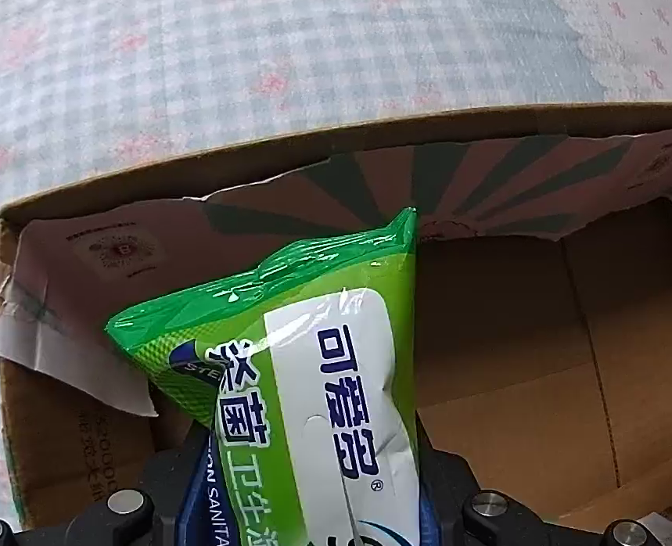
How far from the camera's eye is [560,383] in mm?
208

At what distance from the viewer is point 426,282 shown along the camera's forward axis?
216 mm

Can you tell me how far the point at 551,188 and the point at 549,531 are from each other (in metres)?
0.139

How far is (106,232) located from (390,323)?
0.105 m

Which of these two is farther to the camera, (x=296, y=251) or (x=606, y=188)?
(x=606, y=188)

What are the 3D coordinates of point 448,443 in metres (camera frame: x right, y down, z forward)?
(0.051, 0.075, 0.201)

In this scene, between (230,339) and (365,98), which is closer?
(230,339)

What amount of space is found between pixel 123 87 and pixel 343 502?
257 mm

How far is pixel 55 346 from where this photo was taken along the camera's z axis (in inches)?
5.28

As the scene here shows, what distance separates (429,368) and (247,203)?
0.367 ft

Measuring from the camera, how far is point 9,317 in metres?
0.117

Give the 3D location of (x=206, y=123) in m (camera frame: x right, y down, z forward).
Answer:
(-0.068, -0.080, 0.242)

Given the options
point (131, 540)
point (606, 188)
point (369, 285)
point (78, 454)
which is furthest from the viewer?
point (606, 188)

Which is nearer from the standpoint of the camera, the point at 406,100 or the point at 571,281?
the point at 571,281

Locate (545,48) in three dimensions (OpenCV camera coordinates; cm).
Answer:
(13.3, -14.1, 26.0)

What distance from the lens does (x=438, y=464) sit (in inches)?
3.54

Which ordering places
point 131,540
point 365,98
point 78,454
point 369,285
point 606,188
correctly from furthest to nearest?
point 365,98, point 606,188, point 78,454, point 369,285, point 131,540

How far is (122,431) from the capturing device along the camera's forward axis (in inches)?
6.44

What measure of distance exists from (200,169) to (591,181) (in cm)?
14.7

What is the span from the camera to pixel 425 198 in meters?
0.172

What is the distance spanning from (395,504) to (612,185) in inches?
6.60

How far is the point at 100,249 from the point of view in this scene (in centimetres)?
15.4

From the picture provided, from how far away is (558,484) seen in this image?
196 mm
